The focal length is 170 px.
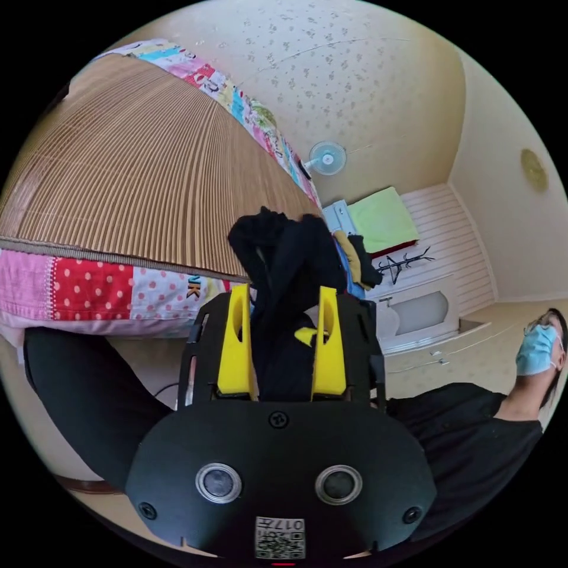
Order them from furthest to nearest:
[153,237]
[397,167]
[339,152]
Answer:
[397,167] > [339,152] > [153,237]

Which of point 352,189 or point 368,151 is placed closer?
point 368,151

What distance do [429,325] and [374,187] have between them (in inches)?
83.49

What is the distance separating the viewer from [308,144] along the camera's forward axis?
1232mm

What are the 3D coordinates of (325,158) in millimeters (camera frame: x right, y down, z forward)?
(334, -1148, 1182)

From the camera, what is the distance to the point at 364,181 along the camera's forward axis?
1.82 m

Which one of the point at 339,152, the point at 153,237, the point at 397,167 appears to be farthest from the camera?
the point at 397,167

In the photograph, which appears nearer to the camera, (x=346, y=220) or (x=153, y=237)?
(x=153, y=237)

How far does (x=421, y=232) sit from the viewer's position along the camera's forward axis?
76.51 inches

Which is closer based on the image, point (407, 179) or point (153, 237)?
point (153, 237)

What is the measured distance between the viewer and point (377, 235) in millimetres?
2021

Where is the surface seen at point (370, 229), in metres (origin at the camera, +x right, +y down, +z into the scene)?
(1.148, -0.832, 2.061)

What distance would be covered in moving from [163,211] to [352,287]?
0.68 meters

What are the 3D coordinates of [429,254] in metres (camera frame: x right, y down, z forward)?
(2.082, -0.508, 1.884)

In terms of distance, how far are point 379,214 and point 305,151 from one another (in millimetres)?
1351

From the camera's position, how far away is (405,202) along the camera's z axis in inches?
80.25

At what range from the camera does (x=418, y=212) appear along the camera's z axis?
6.404 ft

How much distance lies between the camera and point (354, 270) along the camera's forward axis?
2.210 ft

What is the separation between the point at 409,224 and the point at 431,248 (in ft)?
1.79

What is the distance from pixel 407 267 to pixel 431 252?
469mm

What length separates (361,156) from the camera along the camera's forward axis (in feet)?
4.67

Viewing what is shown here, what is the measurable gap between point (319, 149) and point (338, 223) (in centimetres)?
110.1

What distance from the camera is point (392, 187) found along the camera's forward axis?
1888 mm
